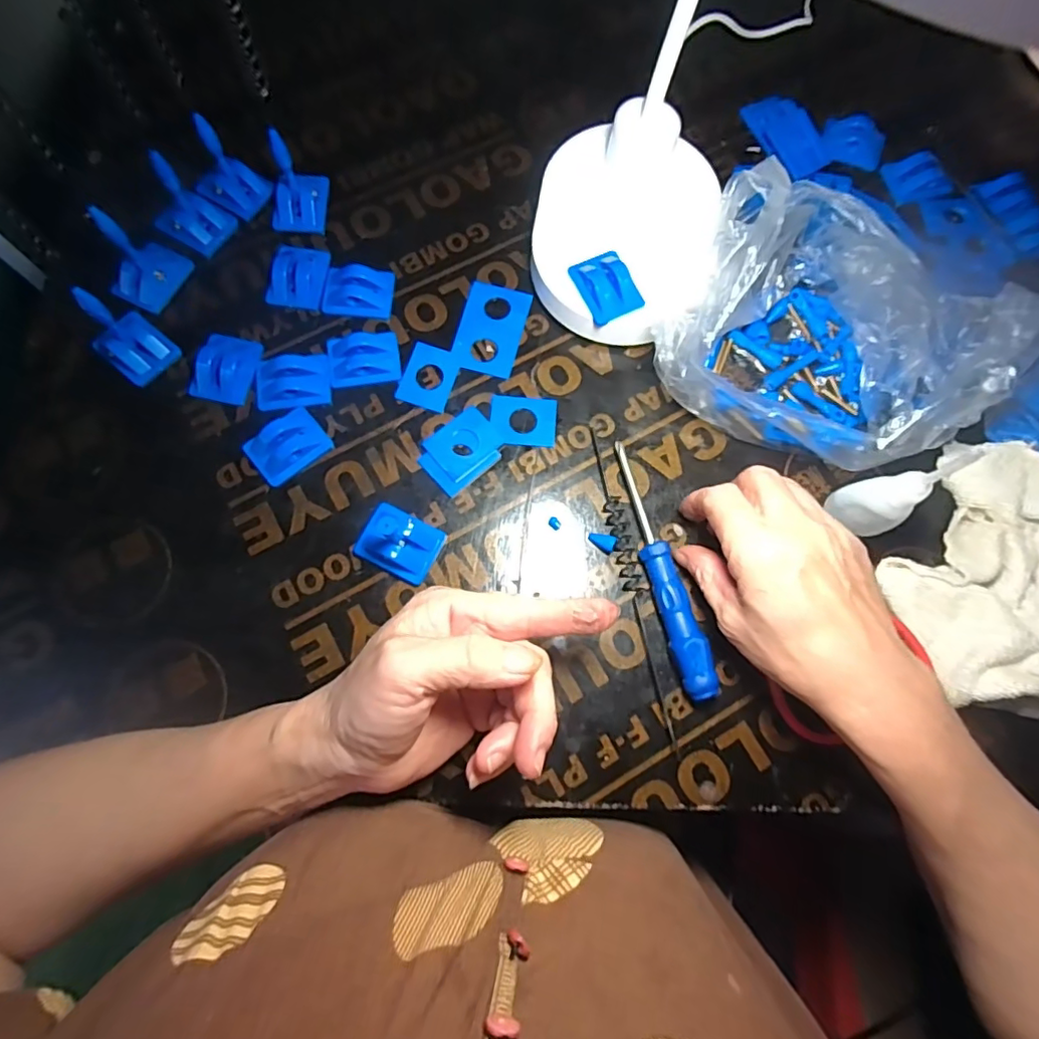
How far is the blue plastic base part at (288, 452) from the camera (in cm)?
34.2
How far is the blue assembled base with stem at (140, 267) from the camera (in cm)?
34.5
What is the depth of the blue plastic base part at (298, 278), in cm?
36.9
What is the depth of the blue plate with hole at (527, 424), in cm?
35.6
